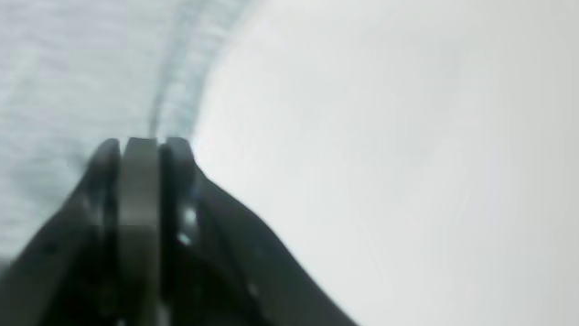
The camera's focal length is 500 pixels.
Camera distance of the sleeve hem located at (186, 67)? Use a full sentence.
The distance from the camera to the sleeve hem located at (186, 67) is 190 mm.
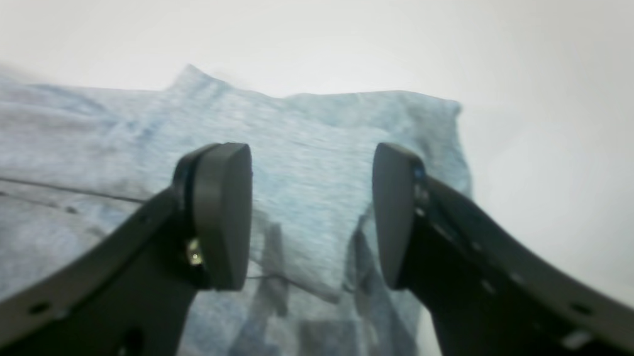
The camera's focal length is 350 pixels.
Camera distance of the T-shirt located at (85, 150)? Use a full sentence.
The distance from the camera to the T-shirt located at (85, 150) is 253 mm.
